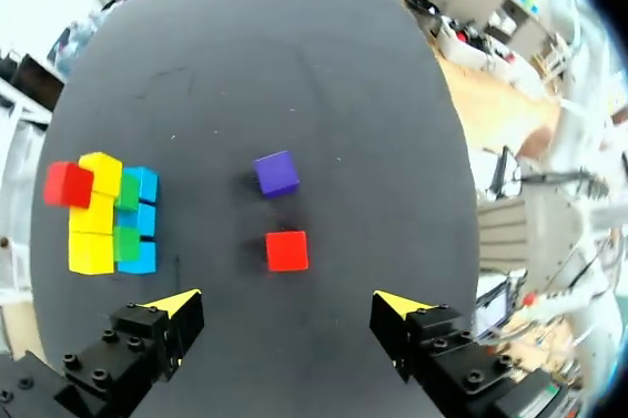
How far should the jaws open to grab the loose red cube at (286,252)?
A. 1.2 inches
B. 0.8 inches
A. 1.2 inches

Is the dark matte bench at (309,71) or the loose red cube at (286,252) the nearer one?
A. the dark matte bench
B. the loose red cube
B. the loose red cube

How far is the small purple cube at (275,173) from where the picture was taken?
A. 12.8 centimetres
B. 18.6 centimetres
B. 18.6 centimetres

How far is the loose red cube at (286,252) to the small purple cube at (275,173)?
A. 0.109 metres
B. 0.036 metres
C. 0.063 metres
C. 0.063 metres

